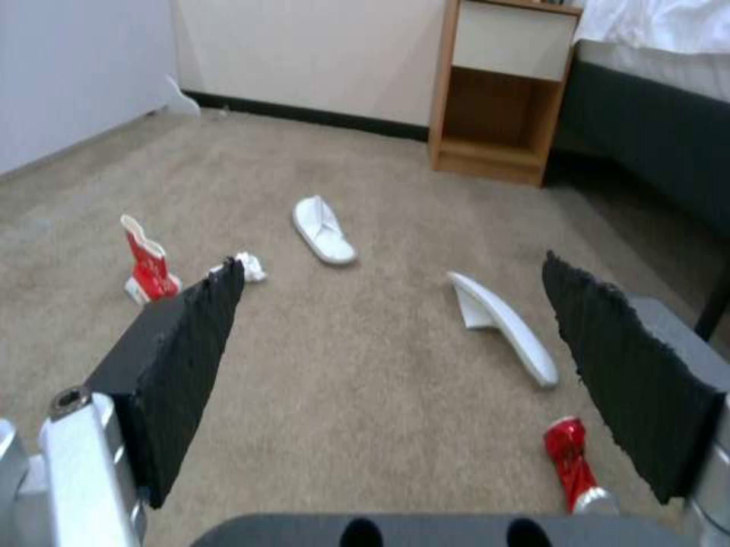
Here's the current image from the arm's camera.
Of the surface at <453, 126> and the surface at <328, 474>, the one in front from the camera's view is the surface at <328, 474>.
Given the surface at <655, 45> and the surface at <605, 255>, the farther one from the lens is the surface at <605, 255>.
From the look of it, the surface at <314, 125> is 1601 mm from the camera.
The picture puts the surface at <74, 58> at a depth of 1070 mm.
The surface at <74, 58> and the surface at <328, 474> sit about 1208 mm from each other.
